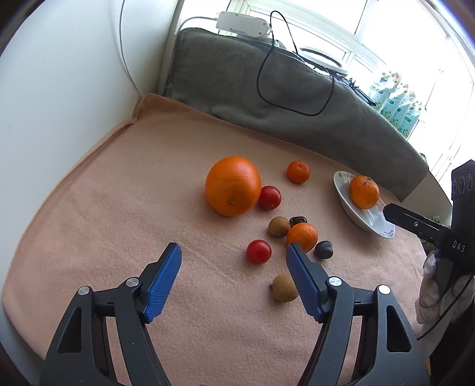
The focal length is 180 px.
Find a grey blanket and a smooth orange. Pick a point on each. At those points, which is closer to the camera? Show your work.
Grey blanket: pixel (213, 71), depth ~ 30.4 cm
Smooth orange: pixel (233, 181), depth ~ 17.9 cm
Depths: 17.9 < 30.4
Answer: smooth orange
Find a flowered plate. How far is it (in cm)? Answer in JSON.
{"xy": [371, 220], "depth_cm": 29.6}
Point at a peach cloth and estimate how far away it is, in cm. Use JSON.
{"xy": [134, 196], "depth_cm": 18.5}
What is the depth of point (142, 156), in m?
0.24
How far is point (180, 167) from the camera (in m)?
0.24
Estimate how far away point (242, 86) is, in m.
0.32
